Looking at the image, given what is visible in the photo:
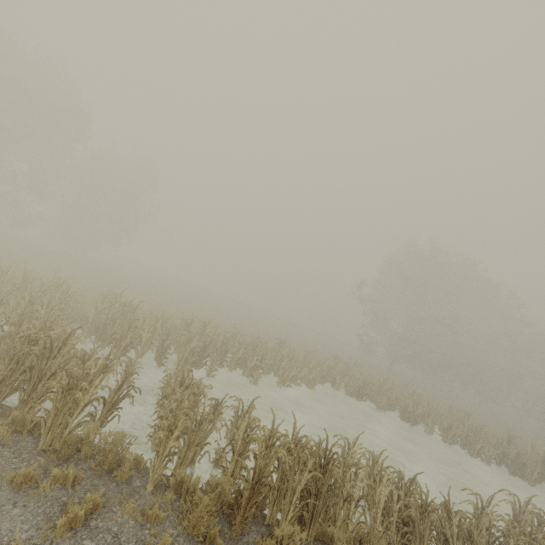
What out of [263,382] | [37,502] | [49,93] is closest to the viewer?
[37,502]

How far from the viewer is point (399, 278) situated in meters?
31.8

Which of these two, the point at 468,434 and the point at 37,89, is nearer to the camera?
the point at 468,434

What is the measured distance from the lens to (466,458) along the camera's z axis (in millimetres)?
15742

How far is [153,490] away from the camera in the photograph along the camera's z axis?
207 inches

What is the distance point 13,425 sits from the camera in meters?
5.48

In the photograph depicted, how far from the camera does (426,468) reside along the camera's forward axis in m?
12.9

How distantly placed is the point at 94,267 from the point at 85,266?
3.34 metres

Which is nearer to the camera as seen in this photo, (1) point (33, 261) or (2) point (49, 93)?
(1) point (33, 261)

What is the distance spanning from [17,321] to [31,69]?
3237 centimetres

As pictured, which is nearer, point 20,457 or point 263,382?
point 20,457

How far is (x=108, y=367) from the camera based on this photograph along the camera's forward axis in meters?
6.41

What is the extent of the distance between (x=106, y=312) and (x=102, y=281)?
1239 cm

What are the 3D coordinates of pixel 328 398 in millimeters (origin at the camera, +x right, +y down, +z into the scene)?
(3598, 8157, 17578)

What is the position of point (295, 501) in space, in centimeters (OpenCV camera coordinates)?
(46, 466, 556)

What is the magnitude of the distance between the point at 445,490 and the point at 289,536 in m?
10.7

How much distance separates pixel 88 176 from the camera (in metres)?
32.8

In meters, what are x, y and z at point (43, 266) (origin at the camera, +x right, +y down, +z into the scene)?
(-17.14, -0.41, 20.42)

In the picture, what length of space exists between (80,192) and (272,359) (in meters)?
31.3

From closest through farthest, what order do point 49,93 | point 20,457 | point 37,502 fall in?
point 37,502 → point 20,457 → point 49,93

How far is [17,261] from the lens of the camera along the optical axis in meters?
19.3

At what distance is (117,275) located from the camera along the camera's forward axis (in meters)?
29.8
